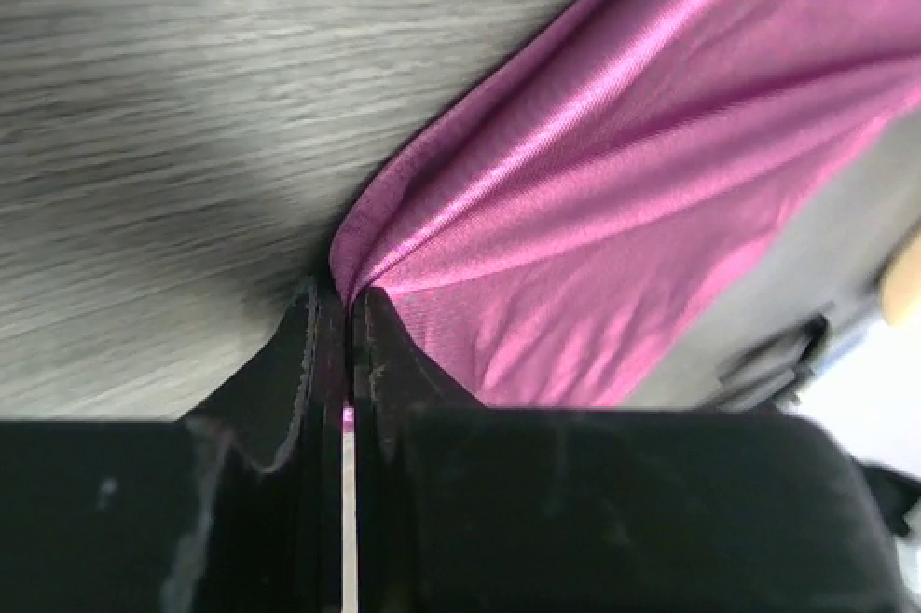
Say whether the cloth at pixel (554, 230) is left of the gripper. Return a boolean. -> False
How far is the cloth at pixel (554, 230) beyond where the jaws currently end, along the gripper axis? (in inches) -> 1.2
